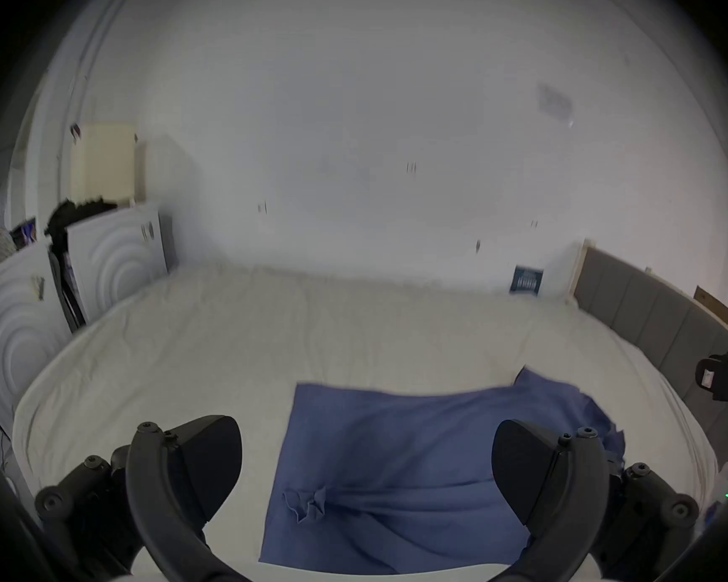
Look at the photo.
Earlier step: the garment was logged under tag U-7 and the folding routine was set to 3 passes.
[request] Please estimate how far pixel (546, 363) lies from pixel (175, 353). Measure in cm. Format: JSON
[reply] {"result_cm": 96.7}
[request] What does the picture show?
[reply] Two black gripper jaws are over a blue cloth lying on a bed with a pale sheet, with a white wall behind.
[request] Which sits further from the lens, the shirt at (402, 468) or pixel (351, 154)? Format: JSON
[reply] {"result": "pixel (351, 154)"}
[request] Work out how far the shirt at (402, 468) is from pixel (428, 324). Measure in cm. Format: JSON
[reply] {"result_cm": 46.6}
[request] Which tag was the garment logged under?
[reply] The garment was logged under tag U-7.
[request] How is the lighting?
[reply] Dim, with dark corners
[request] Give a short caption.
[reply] Grippers above blue fabric on a bed
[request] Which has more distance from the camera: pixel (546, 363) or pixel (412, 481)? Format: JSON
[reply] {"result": "pixel (546, 363)"}
